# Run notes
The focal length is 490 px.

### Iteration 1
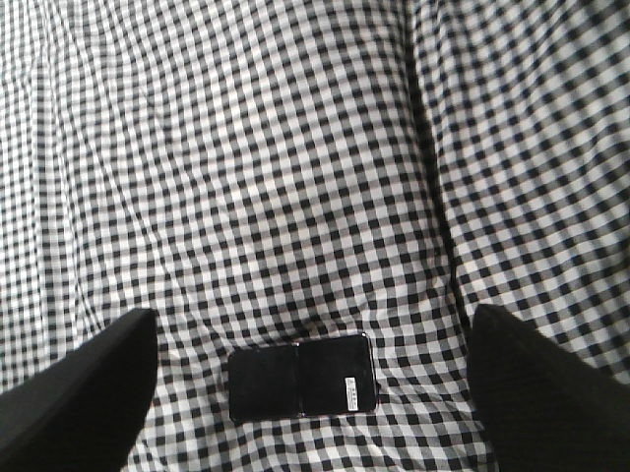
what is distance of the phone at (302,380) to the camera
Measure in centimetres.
approx. 52.7 cm
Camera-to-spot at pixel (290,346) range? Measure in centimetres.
approx. 53.6 cm
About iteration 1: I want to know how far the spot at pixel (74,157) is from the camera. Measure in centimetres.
approx. 64.1 cm

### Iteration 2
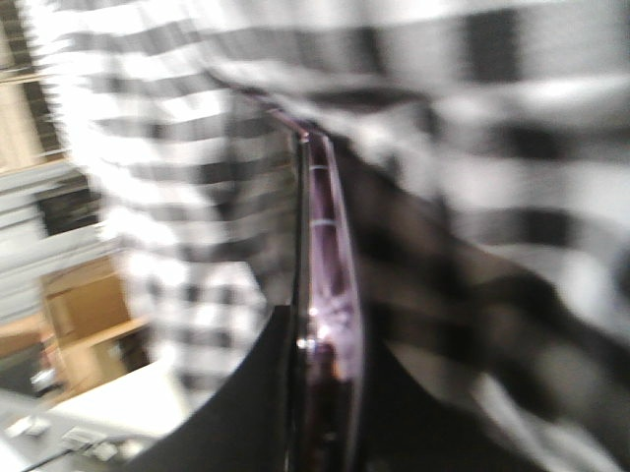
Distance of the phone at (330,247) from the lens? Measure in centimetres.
approx. 11.2 cm
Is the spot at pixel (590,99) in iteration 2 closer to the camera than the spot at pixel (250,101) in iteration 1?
yes
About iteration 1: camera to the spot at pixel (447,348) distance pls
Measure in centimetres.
approx. 46.8 cm
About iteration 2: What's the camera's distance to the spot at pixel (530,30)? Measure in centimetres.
approx. 8.1 cm
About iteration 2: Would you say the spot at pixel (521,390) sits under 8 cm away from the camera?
no
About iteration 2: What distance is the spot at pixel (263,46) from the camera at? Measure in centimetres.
approx. 15.2 cm
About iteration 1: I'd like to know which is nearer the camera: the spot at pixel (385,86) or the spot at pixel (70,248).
the spot at pixel (385,86)
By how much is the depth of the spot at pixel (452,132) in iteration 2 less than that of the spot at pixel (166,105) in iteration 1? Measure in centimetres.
49.4 cm
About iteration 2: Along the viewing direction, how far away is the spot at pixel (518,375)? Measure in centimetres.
approx. 12.0 cm
